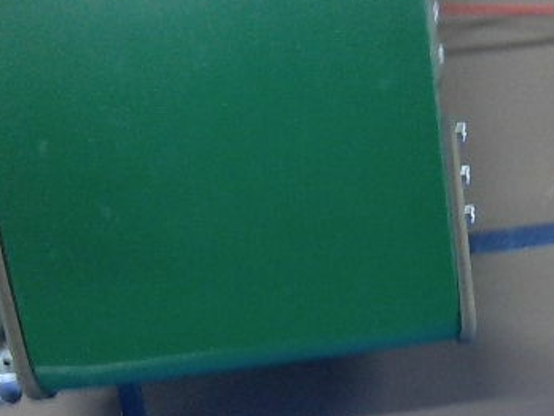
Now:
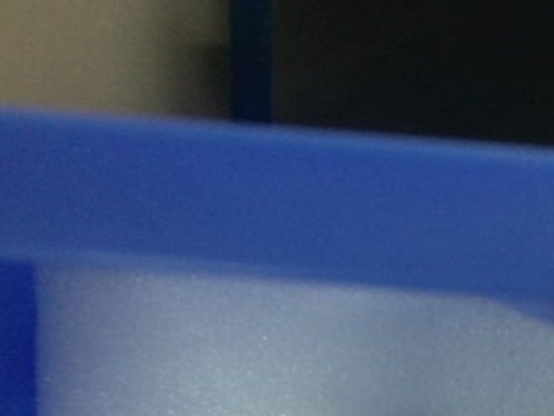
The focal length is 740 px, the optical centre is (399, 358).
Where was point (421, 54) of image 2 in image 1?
[228, 384]
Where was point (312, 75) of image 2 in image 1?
[169, 404]
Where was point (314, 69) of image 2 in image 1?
[169, 401]
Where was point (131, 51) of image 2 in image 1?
[62, 408]
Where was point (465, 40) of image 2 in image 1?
[252, 372]
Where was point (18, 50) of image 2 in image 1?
out of view
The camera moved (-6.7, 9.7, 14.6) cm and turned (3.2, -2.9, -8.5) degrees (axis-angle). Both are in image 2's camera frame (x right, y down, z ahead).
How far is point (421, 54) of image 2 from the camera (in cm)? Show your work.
Same point in image 1: (228, 384)
Lens distortion: small
Corrected for the turn = (228, 384) rotated by (-3.2, 2.9, 8.5) degrees = (262, 402)
Disparity in y = 402 - 54 = 348 px
Pixels from centre = 402 - 358 = 44 px
Depth = (focal length * move down - pixels from centre * move ahead) / disparity = (740 * 9.7 - 44 * 14.6) / 348 = (7178 - 642.4) / 348 = 6535.6 / 348 = 18.8 cm
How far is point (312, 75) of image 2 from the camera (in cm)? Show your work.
Same point in image 1: (169, 404)
Lens distortion: small
Corrected for the turn = (169, 404) rotated by (-3.2, 2.9, 8.5) degrees = (201, 413)
Disparity in y = 413 - 75 = 338 px
Pixels from centre = 413 - 358 = 55 px
Depth = (focal length * move down - pixels from centre * move ahead) / disparity = (740 * 9.7 - 55 * 14.6) / 338 = (7178 - 803) / 338 = 6375 / 338 = 18.9 cm
